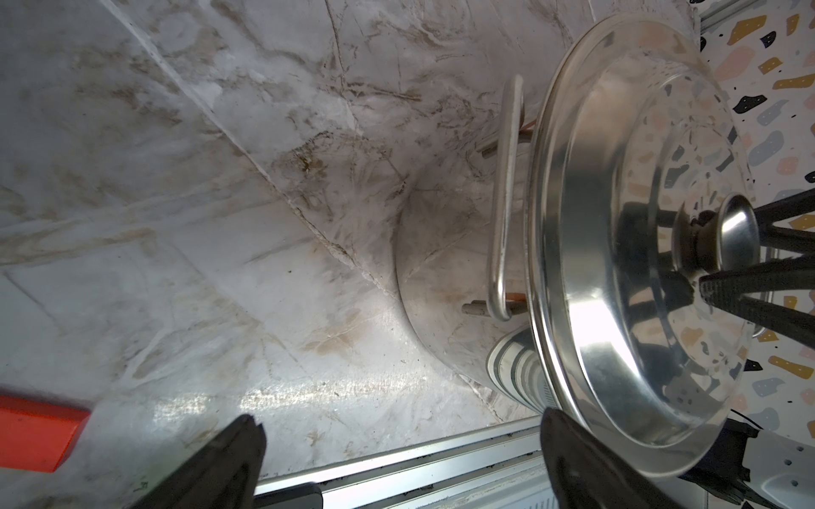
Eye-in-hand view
the flat steel lid @ (617,309) L/R:
right
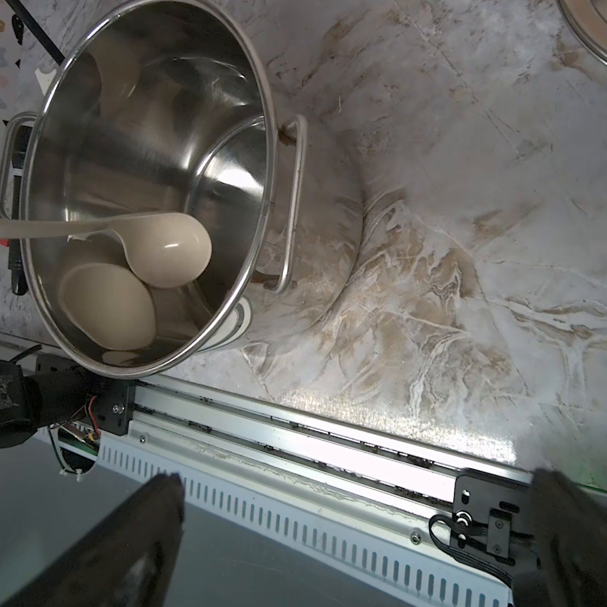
the metal rail @ (324,437) L/R:
left
